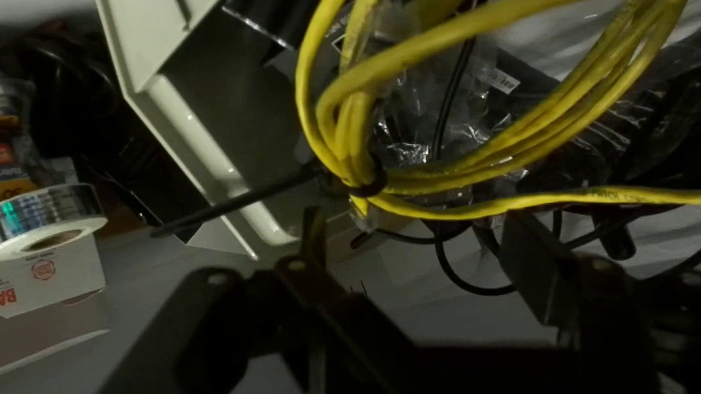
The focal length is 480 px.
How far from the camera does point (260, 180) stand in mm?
206

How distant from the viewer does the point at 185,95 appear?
0.628 feet

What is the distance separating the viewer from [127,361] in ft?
0.277

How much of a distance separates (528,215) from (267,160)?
0.112 m

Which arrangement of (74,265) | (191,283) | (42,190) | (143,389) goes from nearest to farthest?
1. (143,389)
2. (191,283)
3. (42,190)
4. (74,265)

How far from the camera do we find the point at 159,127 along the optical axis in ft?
0.644

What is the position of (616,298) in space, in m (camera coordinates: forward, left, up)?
(0.102, -0.055, -0.021)

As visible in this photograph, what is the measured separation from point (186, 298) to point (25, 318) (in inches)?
11.50

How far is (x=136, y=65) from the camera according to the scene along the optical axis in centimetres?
18.7

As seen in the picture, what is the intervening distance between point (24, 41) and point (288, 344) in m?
0.253

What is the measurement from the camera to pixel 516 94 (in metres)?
0.267

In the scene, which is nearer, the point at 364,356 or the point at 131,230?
the point at 364,356

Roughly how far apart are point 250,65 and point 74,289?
231 millimetres

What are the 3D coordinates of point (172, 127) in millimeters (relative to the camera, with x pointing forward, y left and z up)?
(200, 75, 29)

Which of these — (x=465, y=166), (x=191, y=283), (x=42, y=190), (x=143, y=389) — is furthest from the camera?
(x=42, y=190)

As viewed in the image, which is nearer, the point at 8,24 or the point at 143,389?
the point at 143,389

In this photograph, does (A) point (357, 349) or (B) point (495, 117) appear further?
(B) point (495, 117)

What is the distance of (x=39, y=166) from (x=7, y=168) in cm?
1.8

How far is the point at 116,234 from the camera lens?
38.1cm

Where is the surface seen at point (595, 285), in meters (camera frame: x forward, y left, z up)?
(0.110, -0.055, -0.020)

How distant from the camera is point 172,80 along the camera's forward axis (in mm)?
189

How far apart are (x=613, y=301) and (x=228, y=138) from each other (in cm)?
15.3

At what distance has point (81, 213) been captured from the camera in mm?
261
